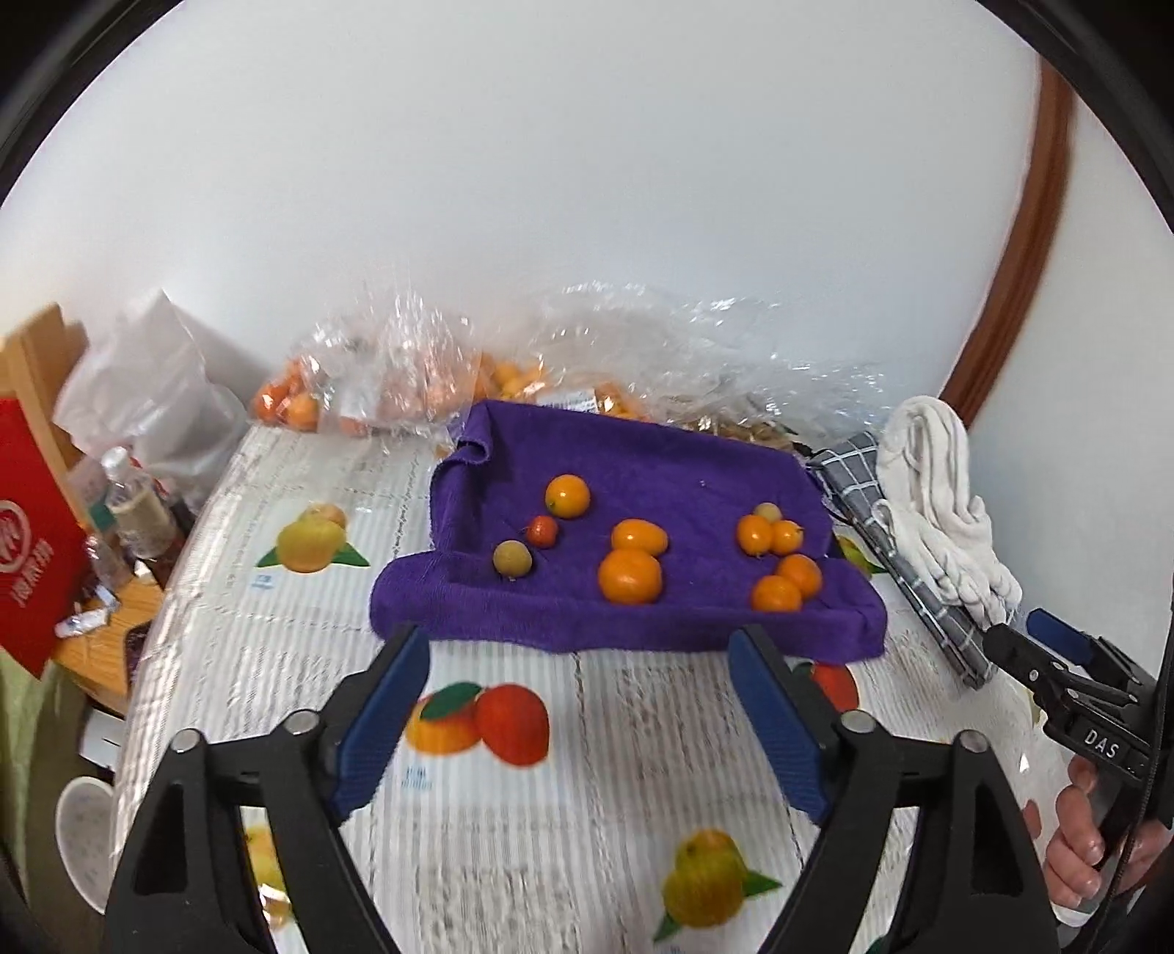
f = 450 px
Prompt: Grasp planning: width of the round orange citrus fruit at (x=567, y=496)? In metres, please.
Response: It measures about 0.035 m.

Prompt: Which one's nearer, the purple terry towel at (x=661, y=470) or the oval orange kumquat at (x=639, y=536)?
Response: The oval orange kumquat, it seems.

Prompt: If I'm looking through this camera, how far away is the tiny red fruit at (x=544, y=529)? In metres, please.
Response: 0.320 m.

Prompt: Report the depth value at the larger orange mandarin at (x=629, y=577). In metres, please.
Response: 0.288 m, roughly.

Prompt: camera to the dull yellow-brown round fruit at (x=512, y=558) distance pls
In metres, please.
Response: About 0.296 m from the camera.

